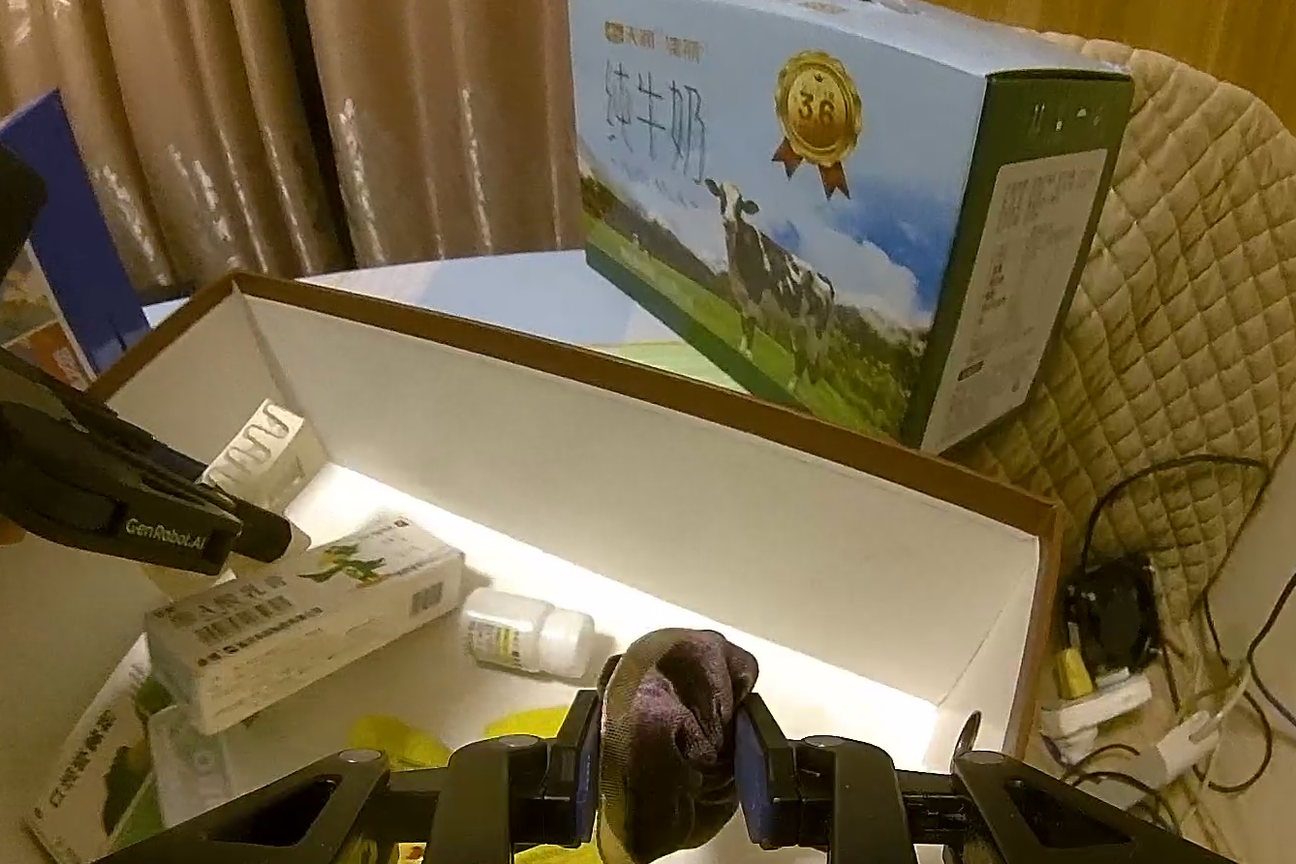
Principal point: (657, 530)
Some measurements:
**Question:** Where is the small bottle located with respect to the camera? Answer as x, y, z in millimetres, with axes x right, y up, z backward.
**Answer:** (-58, -37, -270)

